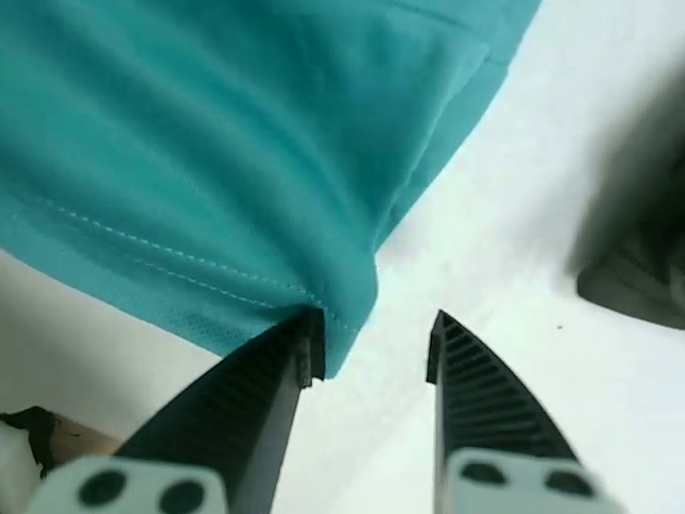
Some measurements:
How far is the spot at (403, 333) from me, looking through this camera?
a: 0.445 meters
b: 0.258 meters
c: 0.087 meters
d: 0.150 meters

d: 0.150 meters

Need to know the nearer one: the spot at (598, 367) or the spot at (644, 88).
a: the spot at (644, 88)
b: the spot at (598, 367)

a: the spot at (644, 88)

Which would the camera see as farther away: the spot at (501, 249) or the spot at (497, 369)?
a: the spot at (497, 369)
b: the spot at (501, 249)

b: the spot at (501, 249)

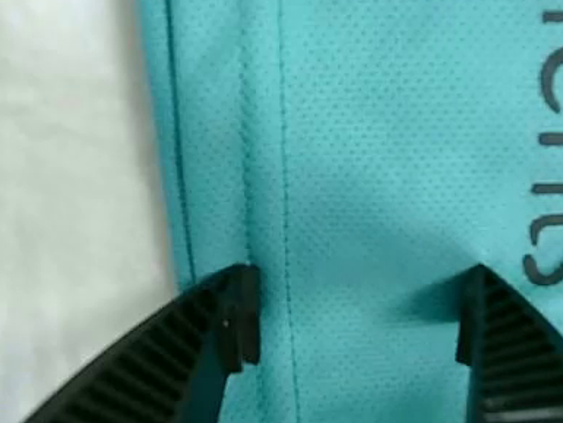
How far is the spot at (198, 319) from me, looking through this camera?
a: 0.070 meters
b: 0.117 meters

b: 0.117 meters

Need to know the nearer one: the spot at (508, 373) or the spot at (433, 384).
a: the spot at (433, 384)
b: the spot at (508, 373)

b: the spot at (508, 373)

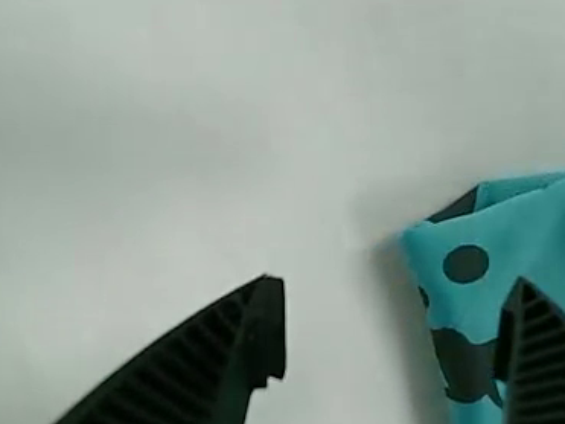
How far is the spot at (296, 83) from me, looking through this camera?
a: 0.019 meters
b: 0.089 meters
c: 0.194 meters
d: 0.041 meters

c: 0.194 meters

